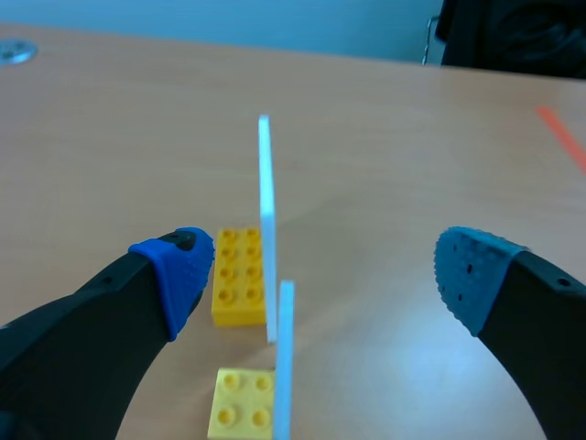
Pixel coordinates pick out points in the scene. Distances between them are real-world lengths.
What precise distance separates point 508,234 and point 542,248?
0.026 m

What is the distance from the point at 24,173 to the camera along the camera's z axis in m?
0.296

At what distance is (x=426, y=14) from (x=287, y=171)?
2.678 ft

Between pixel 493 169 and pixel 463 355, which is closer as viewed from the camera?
pixel 463 355

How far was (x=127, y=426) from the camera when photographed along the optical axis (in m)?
0.178

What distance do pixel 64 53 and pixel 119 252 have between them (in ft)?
1.133

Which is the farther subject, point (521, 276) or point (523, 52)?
point (523, 52)

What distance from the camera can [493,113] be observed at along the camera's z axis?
16.16 inches

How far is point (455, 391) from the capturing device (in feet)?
0.650

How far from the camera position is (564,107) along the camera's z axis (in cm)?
43.0

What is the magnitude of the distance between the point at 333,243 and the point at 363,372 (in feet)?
0.310

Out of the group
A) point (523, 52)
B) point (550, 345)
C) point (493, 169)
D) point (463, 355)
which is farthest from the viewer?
point (523, 52)

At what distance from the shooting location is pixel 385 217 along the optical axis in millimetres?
286

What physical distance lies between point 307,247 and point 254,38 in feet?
2.639

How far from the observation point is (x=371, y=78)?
448 mm

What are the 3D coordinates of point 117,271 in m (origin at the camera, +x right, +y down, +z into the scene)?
(-0.043, 0.011, 0.086)

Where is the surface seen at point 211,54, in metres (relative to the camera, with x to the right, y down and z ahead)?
(-0.110, -0.225, 0.466)

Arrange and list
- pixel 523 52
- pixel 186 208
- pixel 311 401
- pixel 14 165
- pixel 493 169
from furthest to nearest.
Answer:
1. pixel 523 52
2. pixel 493 169
3. pixel 14 165
4. pixel 186 208
5. pixel 311 401

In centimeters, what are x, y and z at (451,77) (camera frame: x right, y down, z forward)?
(20.3, -19.5, 46.5)

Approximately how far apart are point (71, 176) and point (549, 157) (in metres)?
0.446

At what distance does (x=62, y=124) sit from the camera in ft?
1.129

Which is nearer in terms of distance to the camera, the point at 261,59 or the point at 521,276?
the point at 521,276

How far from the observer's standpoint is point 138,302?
87 millimetres
